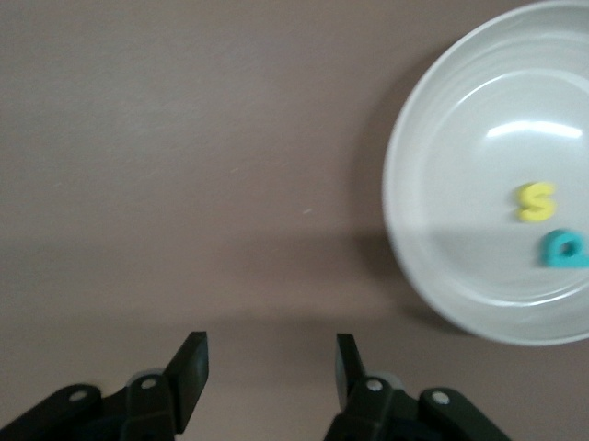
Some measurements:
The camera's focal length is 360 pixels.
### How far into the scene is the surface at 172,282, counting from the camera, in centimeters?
23cm

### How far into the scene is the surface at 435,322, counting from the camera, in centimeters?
24cm

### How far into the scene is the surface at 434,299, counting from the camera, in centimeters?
22cm

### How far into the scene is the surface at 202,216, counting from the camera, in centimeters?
23cm

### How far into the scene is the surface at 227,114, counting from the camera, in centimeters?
22cm

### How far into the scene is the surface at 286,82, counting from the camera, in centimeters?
22cm

